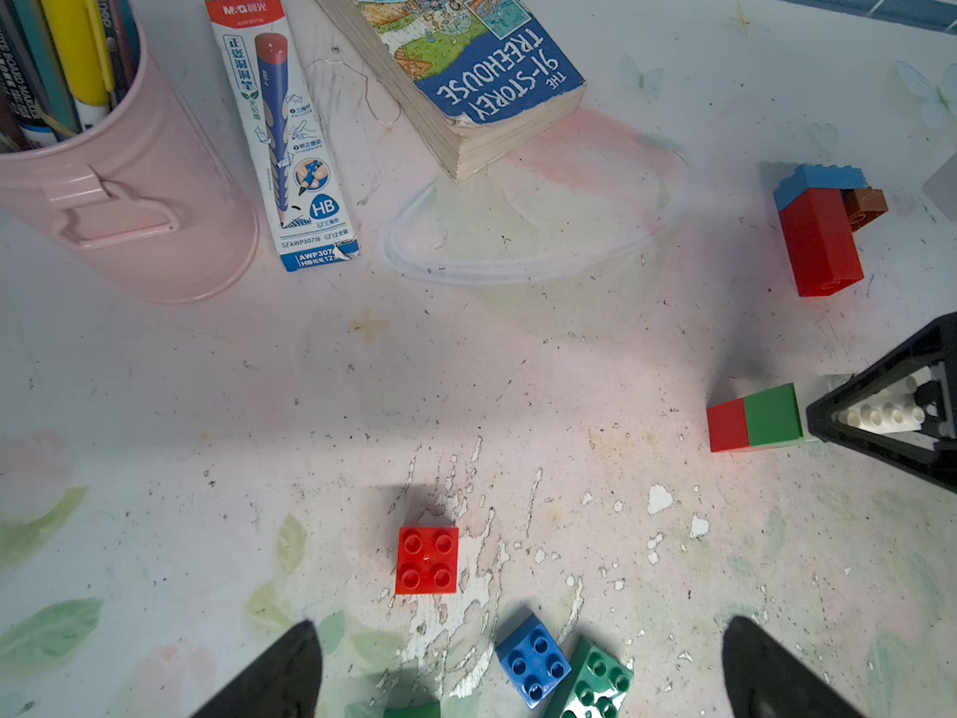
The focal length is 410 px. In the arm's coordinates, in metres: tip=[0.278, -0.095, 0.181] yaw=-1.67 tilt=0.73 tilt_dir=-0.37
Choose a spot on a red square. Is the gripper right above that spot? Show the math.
Red square: pixel (426, 561)
Spot straight below the gripper: (458, 543)
Gap right in the image ≈ -0.020 m
Gap up in the image ≈ -0.005 m
Image right, in the arm's axes = (cos(yaw), sin(yaw)) = (cos(-1.67), sin(-1.67)) = (-0.099, -0.995)
Image up, in the arm's axes = (-sin(yaw), cos(yaw)) = (0.995, -0.099)
Move = gap right × image right + gap up × image up = -0.020 × (-0.099, -0.995) + (-0.005) × (0.995, -0.099) = (-0.003, 0.020) m
New position = tip + move = (0.278, -0.095) + (-0.003, 0.020) = (0.275, -0.075) m
Length of the move = √((-0.003)² + 0.020²) = 0.02022 m
Lined up (within 0.02 m)? 0.02022 ≥ 0.02, so no
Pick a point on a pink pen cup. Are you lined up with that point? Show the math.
Pink pen cup: pixel (107, 190)
Spot straight below the gripper: (458, 543)
Gap right in the image ≈ -0.154 m
Gap up in the image ≈ 0.140 m
Image right, in the arm's axes = (cos(yaw), sin(yaw)) = (cos(-1.67), sin(-1.67)) = (-0.099, -0.995)
Image up, in the arm's axes = (-sin(yaw), cos(yaw)) = (0.995, -0.099)
Move = gap right × image right + gap up × image up = -0.154 × (-0.099, -0.995) + 0.140 × (0.995, -0.099) = (0.155, 0.139) m
New position = tip + move = (0.278, -0.095) + (0.155, 0.139) = (0.433, 0.044) m
Length of the move = √(0.155² + 0.139²) = 0.208 m
Lined up (within 0.02 m)? 0.208 ≥ 0.02, so no
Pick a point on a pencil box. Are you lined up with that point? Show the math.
Pencil box: pixel (286, 139)
Spot straight below the gripper: (458, 543)
Gap right in the image ≈ -0.123 m
Gap up in the image ≈ 0.242 m
Image right, in the arm's axes = (cos(yaw), sin(yaw)) = (cos(-1.67), sin(-1.67)) = (-0.099, -0.995)
Image up, in the arm's axes = (-sin(yaw), cos(yaw)) = (0.995, -0.099)
Move = gap right × image right + gap up × image up = -0.123 × (-0.099, -0.995) + 0.242 × (0.995, -0.099) = (0.253, 0.098) m
New position = tip + move = (0.278, -0.095) + (0.253, 0.098) = (0.531, 0.003) m
Length of the move = √(0.253² + 0.098²) = 0.271 m
Lined up (within 0.02 m)? 0.271 ≥ 0.02, so no
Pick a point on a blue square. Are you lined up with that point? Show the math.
Blue square: pixel (534, 661)
Spot straight below the gripper: (458, 543)
Gap right in the image ≈ 0.045 m
Gap up in the image ≈ -0.061 m
Image right, in the arm's axes = (cos(yaw), sin(yaw)) = (cos(-1.67), sin(-1.67)) = (-0.099, -0.995)
Image up, in the arm's axes = (-sin(yaw), cos(yaw)) = (0.995, -0.099)
Move = gap right × image right + gap up × image up = 0.045 × (-0.099, -0.995) + (-0.061) × (0.995, -0.099) = (-0.065, -0.039) m
New position = tip + move = (0.278, -0.095) + (-0.065, -0.039) = (0.213, -0.134) m
Length of the move = √((-0.065)² + (-0.039)²) = 0.076 m
Lined up (within 0.02 m)? 0.076 ≥ 0.02, so no
